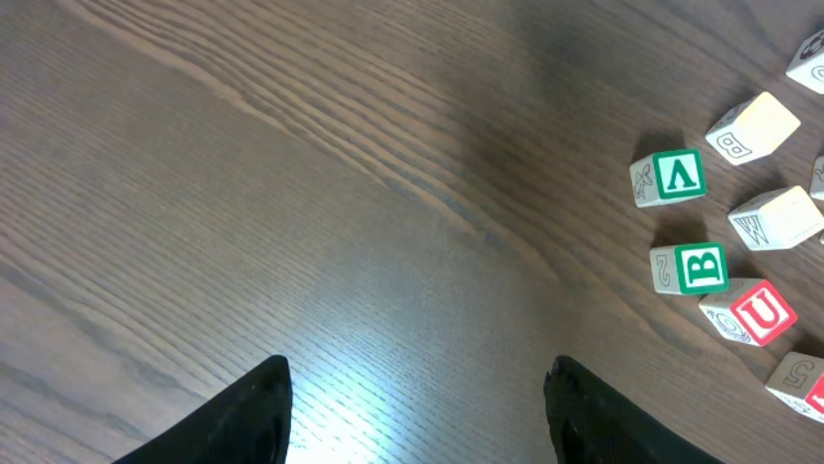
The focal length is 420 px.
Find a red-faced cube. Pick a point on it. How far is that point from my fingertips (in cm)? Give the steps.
Where the fingertips would meet: pixel (410, 380), depth ≈ 9.5 cm
Red-faced cube: pixel (751, 315), depth ≈ 25.0 cm
Forward = object depth - fingertip depth = 25.0 - 9.5 = 15.5 cm
Right of the fingertips ≈ 20.4 cm
Down from the fingertips ≈ 1.6 cm
Straight-line distance = sqrt(forward^2 + right^2 + down^2) = sqrt(15.5^2 + 20.4^2 + 1.6^2) = 25.7 cm
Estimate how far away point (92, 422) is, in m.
0.288
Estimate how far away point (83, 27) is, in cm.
31.6
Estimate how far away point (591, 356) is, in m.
0.281
